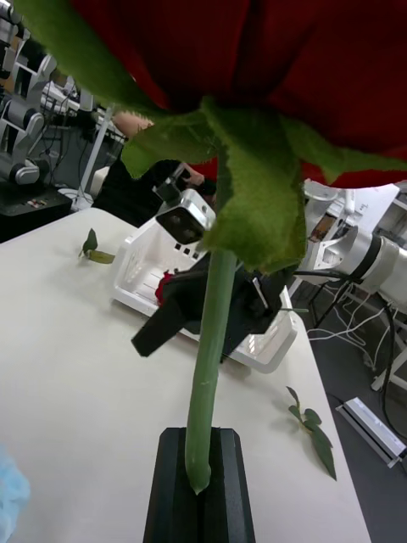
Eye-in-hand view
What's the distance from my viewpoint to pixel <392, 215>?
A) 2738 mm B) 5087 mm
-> B
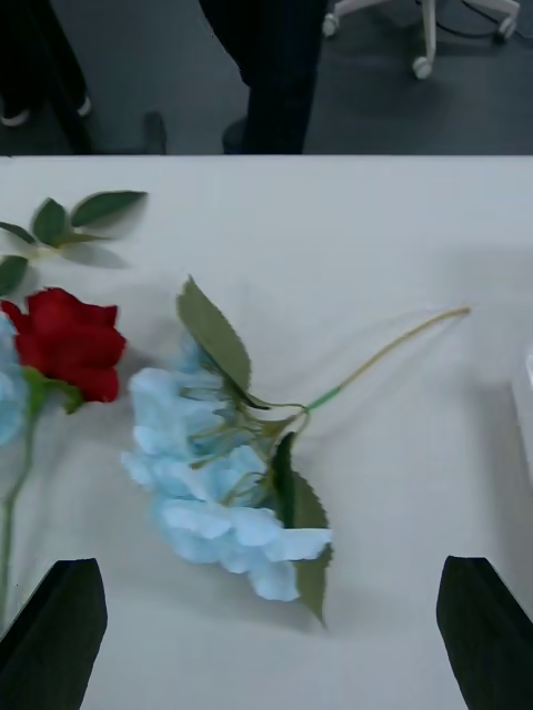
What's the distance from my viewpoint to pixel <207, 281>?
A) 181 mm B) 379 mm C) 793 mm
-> B
